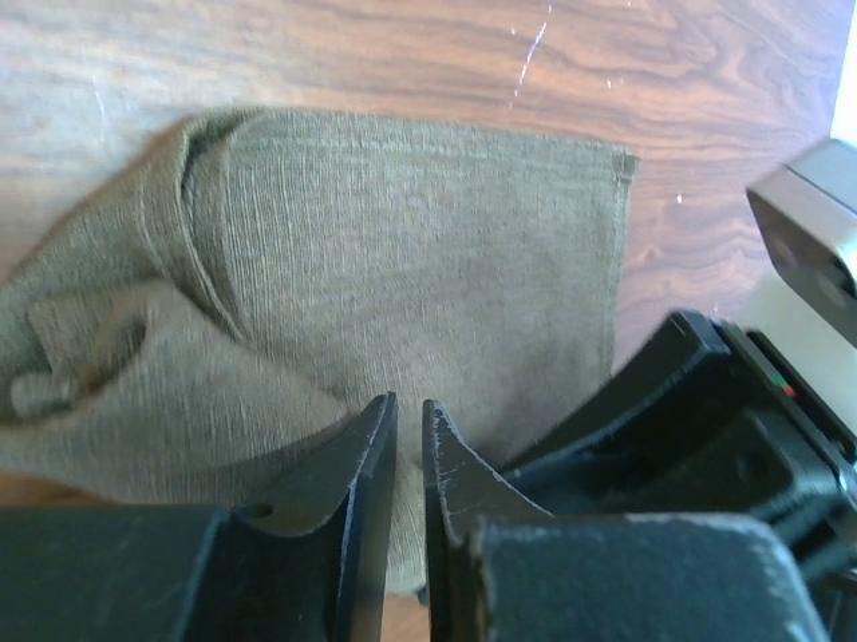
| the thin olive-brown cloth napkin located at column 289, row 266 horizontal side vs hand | left |
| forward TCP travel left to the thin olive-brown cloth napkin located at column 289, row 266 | 2.6 centimetres |
